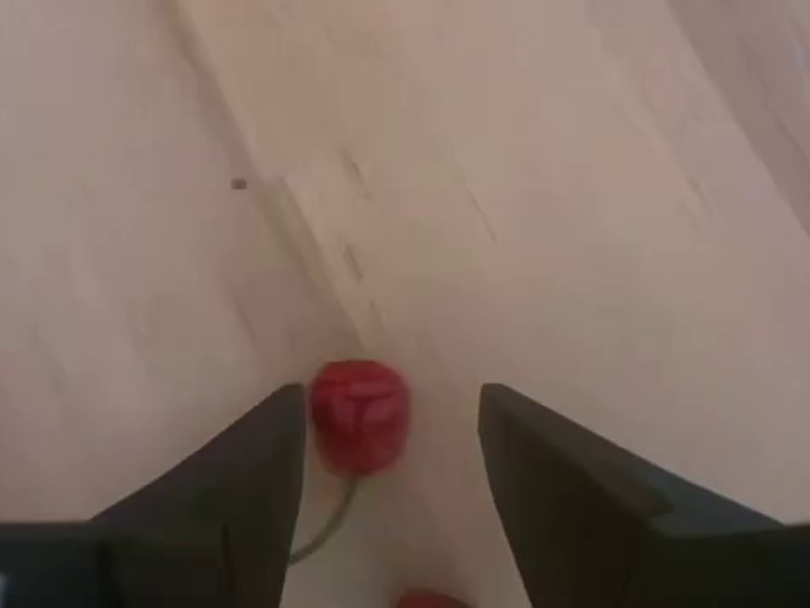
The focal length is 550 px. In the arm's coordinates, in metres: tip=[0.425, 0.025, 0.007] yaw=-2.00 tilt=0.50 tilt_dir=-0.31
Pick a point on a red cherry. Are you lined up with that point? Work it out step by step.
Red cherry: at (358, 397)
Where the gripper would land: (399, 399)
Offset right in the image ≈ -0.009 m
Offset up in the image ≈ 0.000 m
Image right, in the arm's axes = (cos(yaw), sin(yaw)) = (cos(-2.00), sin(-2.00)) = (-0.416, -0.909)
Image up, in the arm's axes = (-sin(yaw), cos(yaw)) = (0.909, -0.416)
Move = offset right × image right + offset up × image up = -0.009 × (-0.416, -0.909) + 0.000 × (0.909, -0.416) = (0.004, 0.008) m
Target = tip + move = (0.425, 0.025) + (0.004, 0.008) = (0.429, 0.033) m
Distance to move = √(0.004² + 0.008²) = 0.009 m
Lined up (within 0.02 m)? 0.009 < 0.02, so yes
